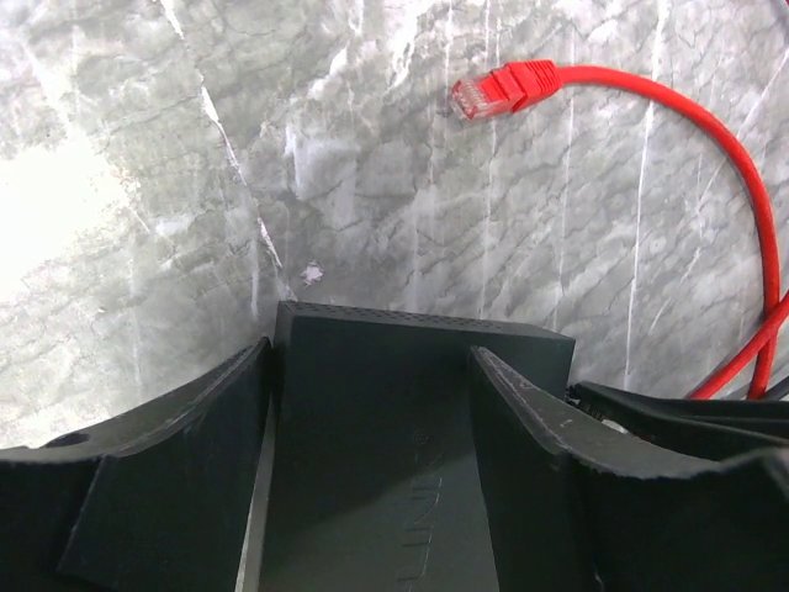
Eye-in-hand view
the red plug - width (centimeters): 1.5
